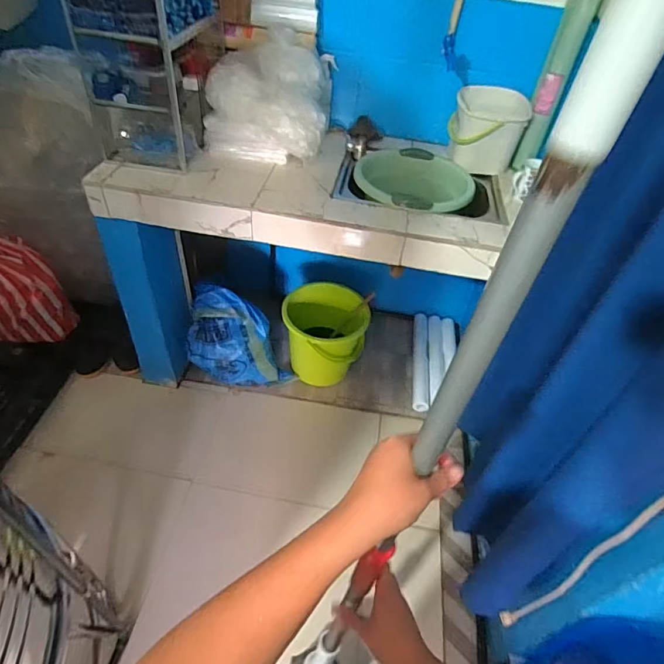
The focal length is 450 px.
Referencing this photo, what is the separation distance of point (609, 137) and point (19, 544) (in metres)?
0.923

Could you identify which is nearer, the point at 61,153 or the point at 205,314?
the point at 61,153

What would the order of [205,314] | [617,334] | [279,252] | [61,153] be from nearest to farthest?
[617,334] < [61,153] < [205,314] < [279,252]

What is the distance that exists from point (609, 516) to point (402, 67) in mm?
1343

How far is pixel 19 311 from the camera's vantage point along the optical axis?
155.7 cm

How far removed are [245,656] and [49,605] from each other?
0.734 m

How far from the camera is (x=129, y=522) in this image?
1.372 meters

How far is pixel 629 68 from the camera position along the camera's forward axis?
0.631ft

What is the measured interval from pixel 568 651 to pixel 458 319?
51.15 inches

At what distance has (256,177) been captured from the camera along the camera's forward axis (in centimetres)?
126.5

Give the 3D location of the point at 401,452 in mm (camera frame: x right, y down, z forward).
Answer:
(61, 106, 397)

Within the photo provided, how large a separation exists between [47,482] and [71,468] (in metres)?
0.074

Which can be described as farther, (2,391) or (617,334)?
(2,391)

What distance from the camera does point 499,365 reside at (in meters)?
1.213

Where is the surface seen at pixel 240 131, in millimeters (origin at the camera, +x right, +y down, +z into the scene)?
(-262, -576, 1300)

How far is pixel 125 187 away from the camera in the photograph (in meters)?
1.170

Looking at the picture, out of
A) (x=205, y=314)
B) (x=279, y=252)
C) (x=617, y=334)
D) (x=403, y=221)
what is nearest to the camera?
(x=617, y=334)

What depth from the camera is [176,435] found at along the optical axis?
1597mm

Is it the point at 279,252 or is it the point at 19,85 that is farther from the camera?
the point at 279,252

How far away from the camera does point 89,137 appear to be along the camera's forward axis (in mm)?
1279

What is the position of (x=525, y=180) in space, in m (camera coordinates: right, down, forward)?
(0.537, -0.422, 1.256)

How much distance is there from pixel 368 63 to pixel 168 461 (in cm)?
145.2

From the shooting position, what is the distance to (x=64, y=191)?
1.426 metres
